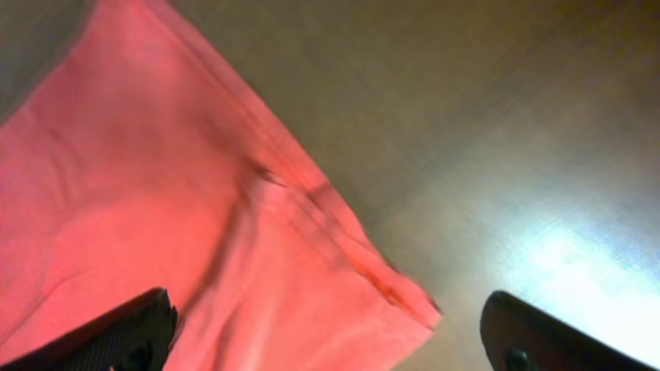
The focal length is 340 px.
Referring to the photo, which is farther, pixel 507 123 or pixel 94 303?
pixel 94 303

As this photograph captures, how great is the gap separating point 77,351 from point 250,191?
18.5cm

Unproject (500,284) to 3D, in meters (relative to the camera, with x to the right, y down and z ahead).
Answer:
(0.124, 0.072, 0.237)

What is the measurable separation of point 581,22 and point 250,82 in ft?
0.73

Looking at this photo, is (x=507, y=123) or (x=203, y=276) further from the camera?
(x=203, y=276)

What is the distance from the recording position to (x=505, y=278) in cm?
23.6

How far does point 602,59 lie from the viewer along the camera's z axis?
0.705 feet

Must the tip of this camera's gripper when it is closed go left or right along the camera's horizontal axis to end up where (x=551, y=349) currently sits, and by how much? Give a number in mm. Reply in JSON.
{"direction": "right", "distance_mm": 46}

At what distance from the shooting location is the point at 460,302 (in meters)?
0.24

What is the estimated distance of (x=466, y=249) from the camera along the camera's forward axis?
236 mm

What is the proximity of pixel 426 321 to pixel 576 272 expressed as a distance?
11.0cm

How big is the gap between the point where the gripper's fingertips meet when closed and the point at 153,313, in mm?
45

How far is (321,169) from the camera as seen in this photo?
0.779 ft

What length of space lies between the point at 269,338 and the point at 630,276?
10.27 inches

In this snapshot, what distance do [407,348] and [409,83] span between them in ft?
0.63

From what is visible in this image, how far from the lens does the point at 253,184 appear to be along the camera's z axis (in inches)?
9.54

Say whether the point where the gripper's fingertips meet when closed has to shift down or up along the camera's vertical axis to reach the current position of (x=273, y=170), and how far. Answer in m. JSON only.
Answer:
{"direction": "up", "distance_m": 0.045}

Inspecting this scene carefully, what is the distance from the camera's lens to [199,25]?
0.23 m

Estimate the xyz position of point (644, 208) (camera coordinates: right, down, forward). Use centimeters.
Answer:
(21.4, 1.6, 22.3)

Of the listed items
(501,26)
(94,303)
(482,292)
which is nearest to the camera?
(501,26)

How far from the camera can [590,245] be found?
9.02 inches

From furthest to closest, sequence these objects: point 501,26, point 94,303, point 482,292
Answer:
point 94,303
point 482,292
point 501,26

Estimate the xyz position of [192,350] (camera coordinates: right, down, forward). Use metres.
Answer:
(-0.106, 0.131, 0.261)

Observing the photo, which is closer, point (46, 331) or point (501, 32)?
point (501, 32)

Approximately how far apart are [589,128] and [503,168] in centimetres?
6.0

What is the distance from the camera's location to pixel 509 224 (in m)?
0.23

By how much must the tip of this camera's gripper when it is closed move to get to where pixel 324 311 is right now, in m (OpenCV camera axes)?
(-0.002, 0.060, 0.154)
